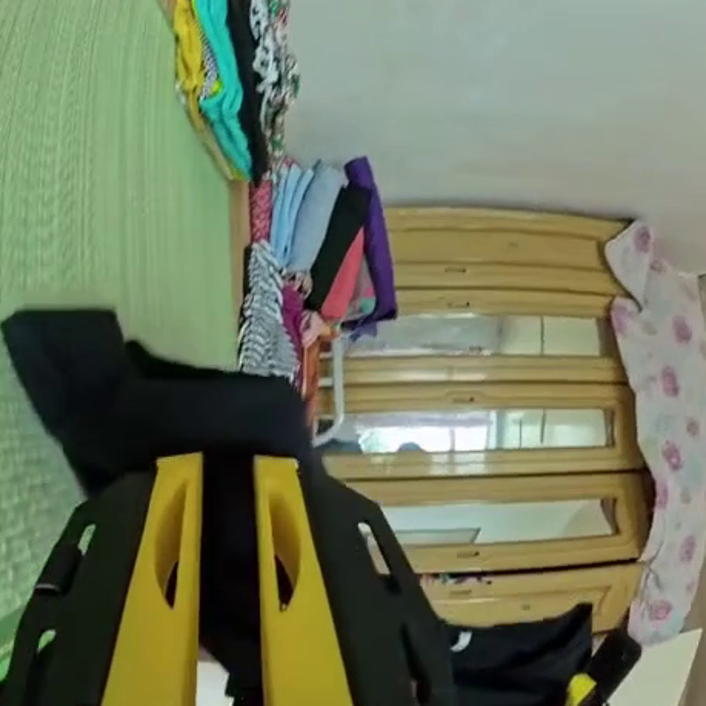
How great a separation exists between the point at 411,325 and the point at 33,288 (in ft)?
5.242

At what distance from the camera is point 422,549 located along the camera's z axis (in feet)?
5.128

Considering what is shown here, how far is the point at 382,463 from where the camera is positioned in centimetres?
164.5

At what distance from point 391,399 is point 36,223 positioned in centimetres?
151.2

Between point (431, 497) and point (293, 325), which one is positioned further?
point (431, 497)

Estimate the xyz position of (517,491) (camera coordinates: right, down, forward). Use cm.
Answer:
(69.4, 51.6, 168.9)

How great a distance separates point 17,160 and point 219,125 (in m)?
0.452

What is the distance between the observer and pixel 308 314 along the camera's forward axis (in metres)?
1.242

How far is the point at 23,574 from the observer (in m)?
0.189

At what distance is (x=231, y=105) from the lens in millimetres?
608

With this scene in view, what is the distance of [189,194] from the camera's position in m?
0.616

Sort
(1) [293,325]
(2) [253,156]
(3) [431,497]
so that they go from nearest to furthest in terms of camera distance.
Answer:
(2) [253,156] < (1) [293,325] < (3) [431,497]

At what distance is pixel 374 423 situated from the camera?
1684mm

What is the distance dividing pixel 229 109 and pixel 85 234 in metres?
0.395

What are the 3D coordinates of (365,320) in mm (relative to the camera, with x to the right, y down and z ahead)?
(44, -111, 1519)

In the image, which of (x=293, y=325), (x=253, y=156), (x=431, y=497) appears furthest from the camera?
(x=431, y=497)

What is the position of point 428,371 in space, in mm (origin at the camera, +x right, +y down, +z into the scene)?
(295, 64, 1733)

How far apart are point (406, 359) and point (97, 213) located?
57.53 inches

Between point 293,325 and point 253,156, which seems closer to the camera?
point 253,156

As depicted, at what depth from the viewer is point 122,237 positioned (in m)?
0.392

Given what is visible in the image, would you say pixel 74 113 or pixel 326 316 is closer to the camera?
pixel 74 113

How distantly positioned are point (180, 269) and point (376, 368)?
121.4cm

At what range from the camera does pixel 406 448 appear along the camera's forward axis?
1.673m
